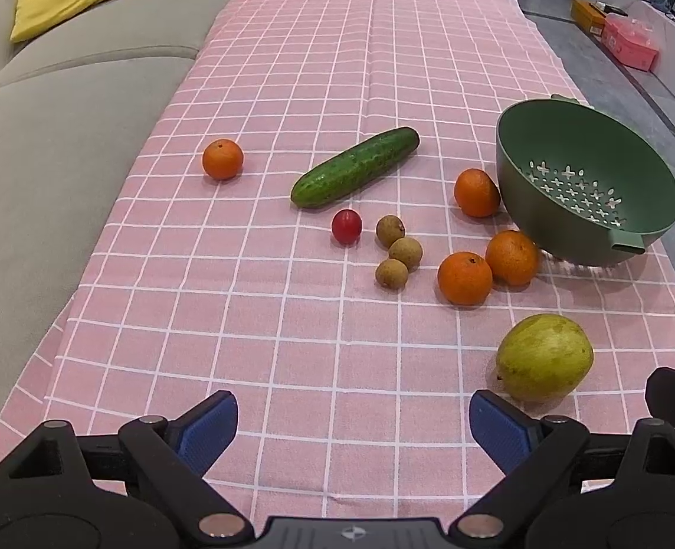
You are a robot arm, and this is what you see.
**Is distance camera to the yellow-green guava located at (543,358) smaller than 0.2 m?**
no

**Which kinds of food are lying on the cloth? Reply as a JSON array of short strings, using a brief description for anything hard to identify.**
["cucumber", "oranges", "small round red item", "small round brown fruits", "yellow-green fruit"]

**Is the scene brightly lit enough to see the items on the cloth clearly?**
Yes, clearly lit

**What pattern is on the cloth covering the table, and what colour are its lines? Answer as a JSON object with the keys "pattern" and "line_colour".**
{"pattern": "grid", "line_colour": "white"}

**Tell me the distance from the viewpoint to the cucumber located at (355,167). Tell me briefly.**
Close to 0.421 m.

